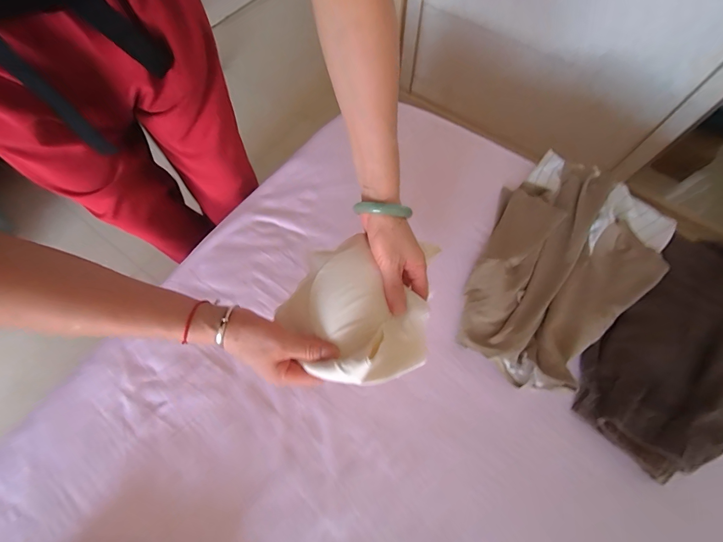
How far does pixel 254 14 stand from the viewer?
1.202 meters

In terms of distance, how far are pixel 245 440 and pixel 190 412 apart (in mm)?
90

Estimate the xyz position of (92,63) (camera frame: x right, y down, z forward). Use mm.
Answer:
(-345, -267, 430)

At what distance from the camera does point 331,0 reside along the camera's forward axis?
0.294 metres

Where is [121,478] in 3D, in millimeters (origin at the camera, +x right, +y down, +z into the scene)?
(-314, 272, 437)

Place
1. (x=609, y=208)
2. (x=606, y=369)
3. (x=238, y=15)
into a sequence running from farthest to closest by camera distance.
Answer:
(x=238, y=15) → (x=609, y=208) → (x=606, y=369)

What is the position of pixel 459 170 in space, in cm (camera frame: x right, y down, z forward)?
(18.6, -19.1, 63.5)

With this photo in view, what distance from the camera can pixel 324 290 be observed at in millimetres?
366

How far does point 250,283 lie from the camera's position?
0.538 metres

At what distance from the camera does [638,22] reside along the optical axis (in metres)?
0.701

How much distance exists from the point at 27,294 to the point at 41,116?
0.941 ft

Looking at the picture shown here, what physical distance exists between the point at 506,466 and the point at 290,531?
0.952 feet

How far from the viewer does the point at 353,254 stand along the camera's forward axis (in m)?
0.376

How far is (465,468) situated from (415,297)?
25.1 cm

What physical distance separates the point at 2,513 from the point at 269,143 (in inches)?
47.25

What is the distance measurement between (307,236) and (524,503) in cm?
49.1

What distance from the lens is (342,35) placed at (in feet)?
1.011

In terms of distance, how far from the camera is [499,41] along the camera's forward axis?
875 millimetres

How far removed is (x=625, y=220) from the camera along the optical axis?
1.870 ft

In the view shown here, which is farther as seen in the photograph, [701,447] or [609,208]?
[609,208]

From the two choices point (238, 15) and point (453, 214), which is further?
point (238, 15)

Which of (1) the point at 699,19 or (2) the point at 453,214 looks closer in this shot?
(2) the point at 453,214

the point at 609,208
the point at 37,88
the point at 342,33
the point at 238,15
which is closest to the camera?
the point at 342,33
